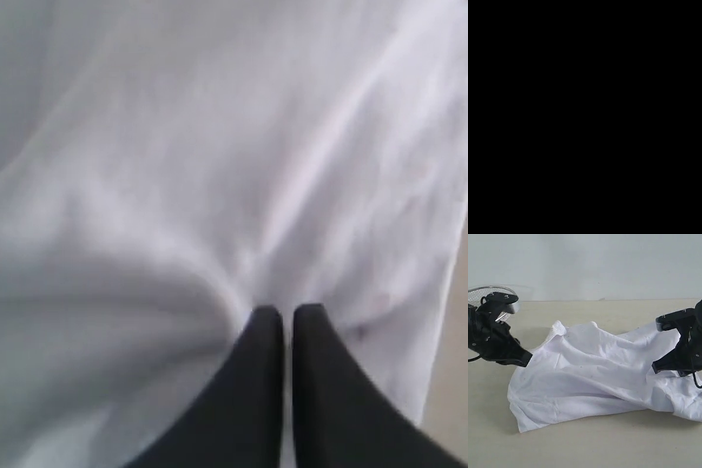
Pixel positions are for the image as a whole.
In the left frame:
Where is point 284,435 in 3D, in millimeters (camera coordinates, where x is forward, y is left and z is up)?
(110, -10, -37)

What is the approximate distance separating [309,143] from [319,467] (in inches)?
3.04

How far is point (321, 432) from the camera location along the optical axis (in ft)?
0.244

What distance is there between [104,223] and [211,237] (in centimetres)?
2.3

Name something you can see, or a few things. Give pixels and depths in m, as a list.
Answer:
- white T-shirt (209, 146): 0.125 m

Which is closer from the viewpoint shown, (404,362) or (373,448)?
(373,448)

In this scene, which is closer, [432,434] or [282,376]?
[282,376]

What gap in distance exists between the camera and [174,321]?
5.11 inches

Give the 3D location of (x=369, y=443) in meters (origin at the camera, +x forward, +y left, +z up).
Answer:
(0.071, -0.016, -0.025)

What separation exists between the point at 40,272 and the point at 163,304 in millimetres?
25

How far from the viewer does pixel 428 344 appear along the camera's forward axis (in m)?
0.143

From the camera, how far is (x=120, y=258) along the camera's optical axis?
0.123m

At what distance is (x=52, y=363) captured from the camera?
0.127 m

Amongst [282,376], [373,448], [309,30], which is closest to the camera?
[373,448]

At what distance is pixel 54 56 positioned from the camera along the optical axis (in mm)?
126

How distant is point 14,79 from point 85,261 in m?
0.042

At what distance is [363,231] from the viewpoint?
0.135m

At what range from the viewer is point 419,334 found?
0.465 feet
